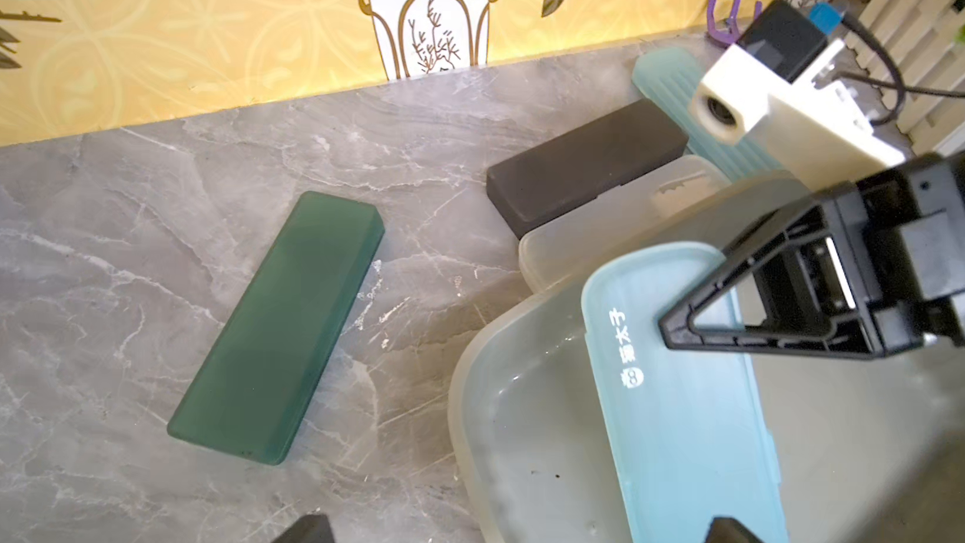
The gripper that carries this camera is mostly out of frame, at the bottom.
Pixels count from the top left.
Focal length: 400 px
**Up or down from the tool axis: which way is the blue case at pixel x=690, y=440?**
It's down in the gripper's frame.

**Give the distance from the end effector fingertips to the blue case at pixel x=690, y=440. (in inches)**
Around 5.5 inches, I'd say.

